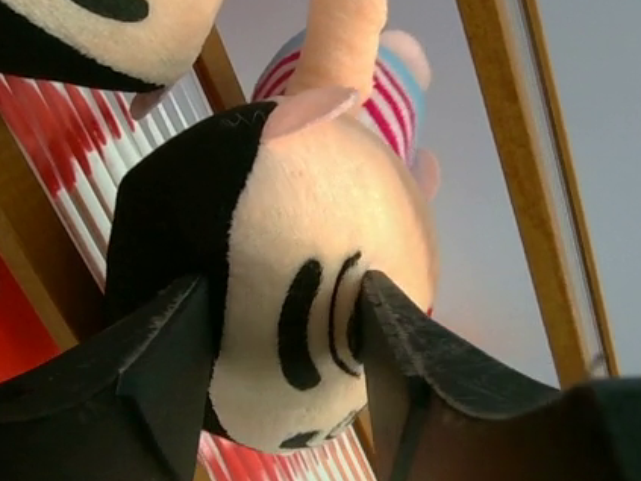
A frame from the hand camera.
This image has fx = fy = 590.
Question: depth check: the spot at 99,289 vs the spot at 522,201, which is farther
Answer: The spot at 99,289

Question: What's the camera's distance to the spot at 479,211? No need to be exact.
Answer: 523 mm

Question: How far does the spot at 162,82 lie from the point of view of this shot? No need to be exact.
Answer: 150 mm

